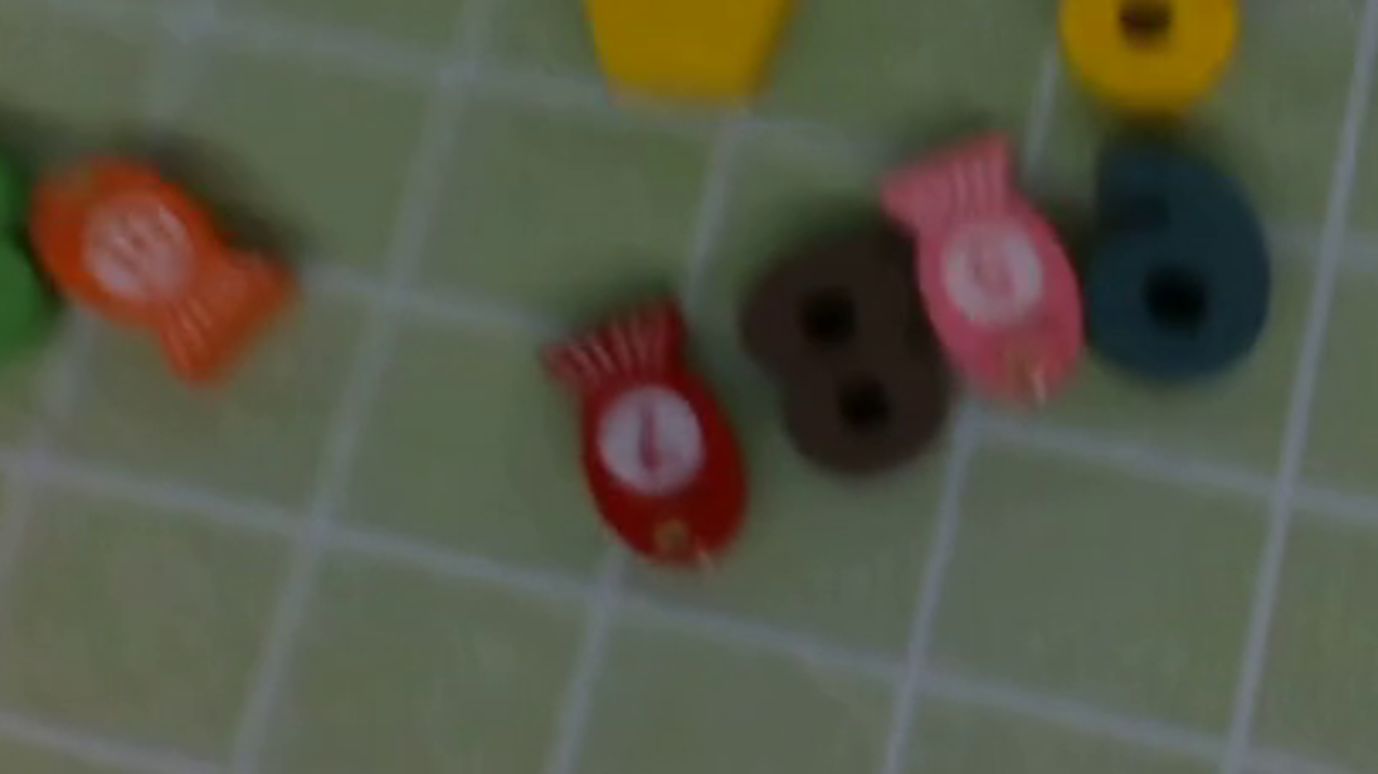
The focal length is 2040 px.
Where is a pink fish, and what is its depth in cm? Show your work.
Position in the image: (992, 266)
Endpoints: (941, 154), (1044, 394)
Size in the image = sqrt((1044 - 941)^2 + (394 - 154)^2) = 261 px
Actual size ≈ 4.4 cm
Distance from the camera = focal length * actual size / size in the image = 2040 * 4.4 / 261 = 34.4 cm
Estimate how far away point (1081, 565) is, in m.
0.34
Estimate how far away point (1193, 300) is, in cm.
34.1
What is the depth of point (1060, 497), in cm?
34.0
